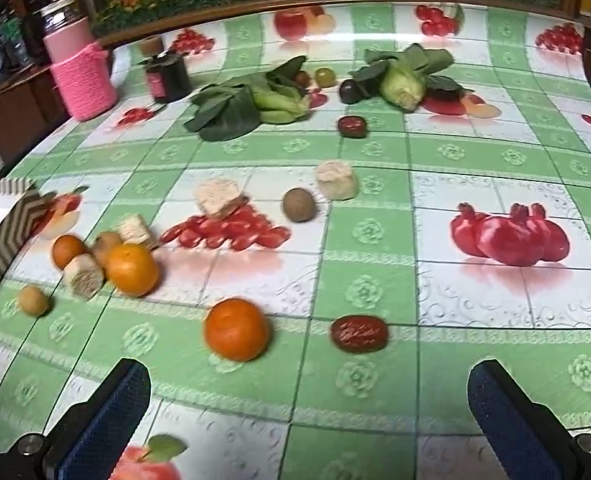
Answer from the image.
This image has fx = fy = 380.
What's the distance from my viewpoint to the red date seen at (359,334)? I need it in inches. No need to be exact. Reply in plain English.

The red date seen at (359,334) lies at roughly 7 in from the camera.

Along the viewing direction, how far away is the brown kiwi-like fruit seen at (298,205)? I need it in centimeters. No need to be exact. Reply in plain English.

The range from the camera to the brown kiwi-like fruit seen at (298,205) is 25 cm.

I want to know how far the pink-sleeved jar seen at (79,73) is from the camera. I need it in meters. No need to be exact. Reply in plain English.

The range from the camera to the pink-sleeved jar seen at (79,73) is 0.43 m.

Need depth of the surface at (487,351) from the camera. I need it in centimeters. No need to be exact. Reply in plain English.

From the lens, the surface at (487,351) is about 17 cm away.

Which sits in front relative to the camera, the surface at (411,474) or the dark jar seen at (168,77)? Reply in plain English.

The surface at (411,474) and the dark jar seen at (168,77) differ in depth, and the closer of them is the surface at (411,474).

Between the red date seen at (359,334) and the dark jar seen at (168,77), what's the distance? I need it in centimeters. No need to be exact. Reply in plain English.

The direct distance between the red date seen at (359,334) and the dark jar seen at (168,77) works out to 41 cm.

